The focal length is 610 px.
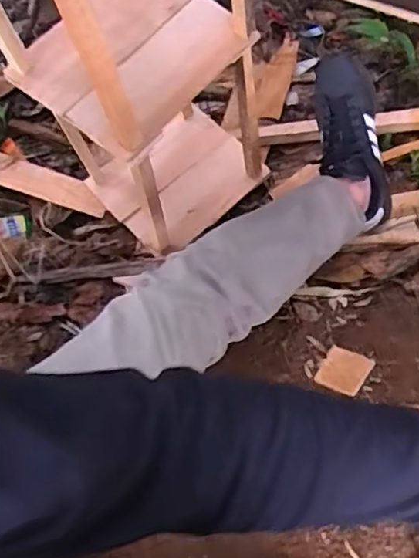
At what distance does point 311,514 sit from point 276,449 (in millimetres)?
49

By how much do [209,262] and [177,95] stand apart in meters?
0.22

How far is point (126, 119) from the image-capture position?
0.66 meters

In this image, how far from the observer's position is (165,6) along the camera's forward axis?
770 mm

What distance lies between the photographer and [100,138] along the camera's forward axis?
0.73 meters

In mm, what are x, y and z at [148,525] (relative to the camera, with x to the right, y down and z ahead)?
(-31, 134, 352)

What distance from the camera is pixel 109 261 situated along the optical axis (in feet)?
3.34

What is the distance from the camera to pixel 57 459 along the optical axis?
11.73 inches

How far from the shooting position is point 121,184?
109.8 centimetres

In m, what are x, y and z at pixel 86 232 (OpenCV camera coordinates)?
(-0.203, -0.081, 1.064)

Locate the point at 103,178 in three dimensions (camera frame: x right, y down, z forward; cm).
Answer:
(-18.0, -17.7, 108.8)

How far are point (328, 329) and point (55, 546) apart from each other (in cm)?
59.4

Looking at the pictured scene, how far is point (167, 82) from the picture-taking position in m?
0.74

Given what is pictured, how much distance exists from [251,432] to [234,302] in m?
0.32

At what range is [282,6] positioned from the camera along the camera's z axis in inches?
49.72

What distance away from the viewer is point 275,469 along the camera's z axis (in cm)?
35.8
